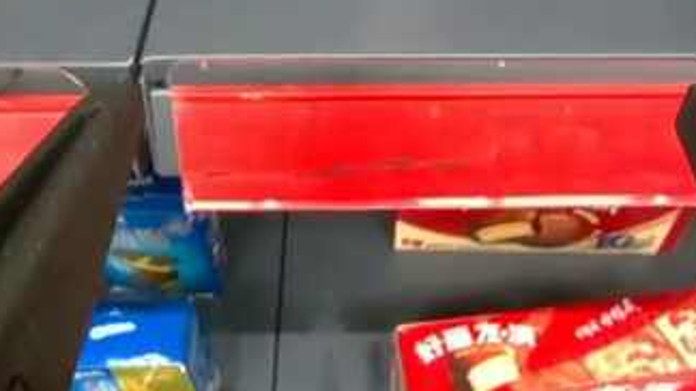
For the log: distance between the spot at (175, 134) and the red box at (583, 364)? I need it in inches. Roughly is fine. Reply in plain English.
A straight line from the spot at (175, 134) to the red box at (583, 364) would be 14 inches long.
For the log: distance between the spot at (578, 35) and the spot at (329, 166)? I need it in inches. Roughly is fine. Reply in plain English.
A straight line from the spot at (578, 35) to the spot at (329, 166) would be 3 inches long.
For the log: distance between the spot at (336, 370) and the spot at (364, 153)? I need it in inches. Roughly is fine. Reply in plain English.
A straight line from the spot at (336, 370) to the spot at (364, 153) would be 16 inches long.
What is the depth value of the red box at (583, 364)? I need it in inches. Roughly is fine. Reply in plain English.
The camera is separated from the red box at (583, 364) by 19 inches.
Depth check: which is nearer the camera, the spot at (175, 134) or the spot at (336, 370)? Reply in plain English.
Between the spot at (175, 134) and the spot at (336, 370), the one closer to the camera is the spot at (175, 134).
Find the depth of the spot at (402, 168). I need it in inches. Roughly is fine. Reply in plain English.
From the lens, the spot at (402, 168) is about 9 inches away.
